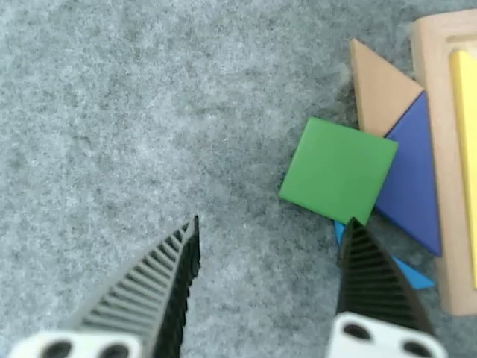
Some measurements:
Question: How far is the small light blue wooden triangle at [419, 283] from me, looking through this camera? Reply in plain English.
Answer: From where the picture was taken, the small light blue wooden triangle at [419, 283] is about 0.136 meters away.

Question: what is distance of the green square at [335, 177] to the camera
Reply in plain English.
Answer: Measured from the camera, the green square at [335, 177] is 0.130 meters away.

Question: Could you tell me whether the green square at [335, 177] would fit into a gap 0.05 meters wide? True or false?
Answer: true

Question: How far is it from the tan triangle at [384, 91] over to the dark blue wooden triangle at [406, 201]? Reply in plain English.
Answer: The direct distance between the tan triangle at [384, 91] and the dark blue wooden triangle at [406, 201] works out to 0.044 meters.

